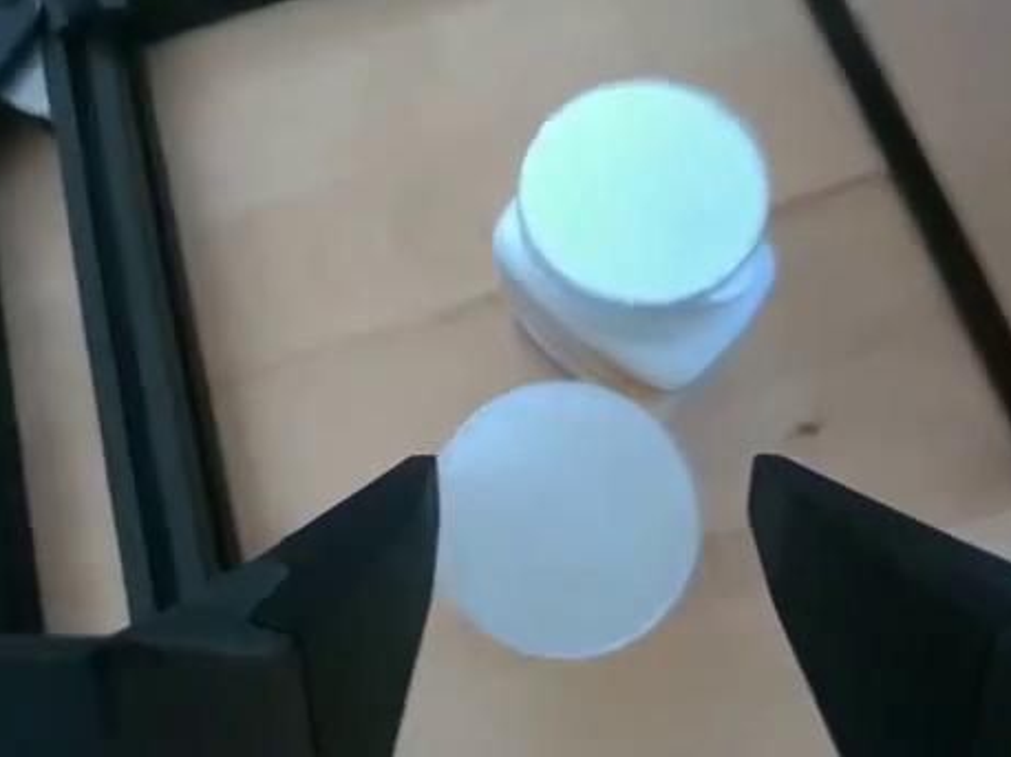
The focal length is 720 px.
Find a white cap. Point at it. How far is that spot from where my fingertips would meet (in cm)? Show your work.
Where the fingertips would meet: at (599, 491), depth ≈ 11.0 cm
White cap: at (570, 517), depth ≈ 11.5 cm
Ahead = object depth - fingertip depth = 11.5 - 11.0 = 0.5 cm
Right of the fingertips ≈ -0.4 cm
Down from the fingertips ≈ 0.5 cm
Total distance = √(ahead² + right² + down²) = √(0.5² + (-0.4)² + 0.5²) = 0.8 cm
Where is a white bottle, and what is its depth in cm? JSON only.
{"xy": [643, 208], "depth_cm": 11.1}
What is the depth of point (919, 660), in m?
0.067
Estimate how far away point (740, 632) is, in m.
0.169
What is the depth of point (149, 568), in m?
0.163
